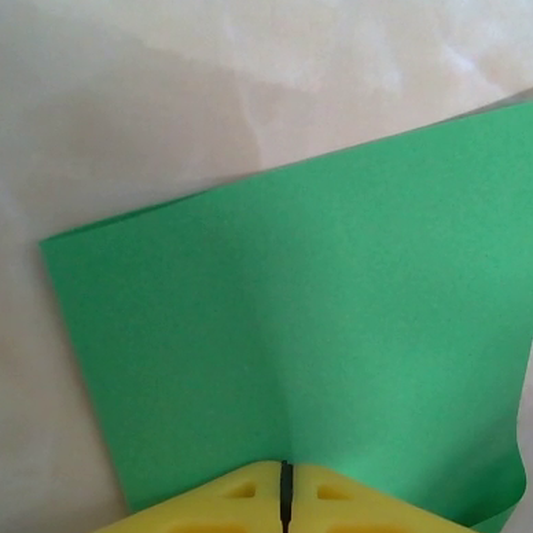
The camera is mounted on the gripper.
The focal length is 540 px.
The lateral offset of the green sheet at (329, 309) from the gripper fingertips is 0.7 cm to the right.
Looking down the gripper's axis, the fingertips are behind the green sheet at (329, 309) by 1.0 cm.
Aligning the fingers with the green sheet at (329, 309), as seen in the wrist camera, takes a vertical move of 3.0 cm up.
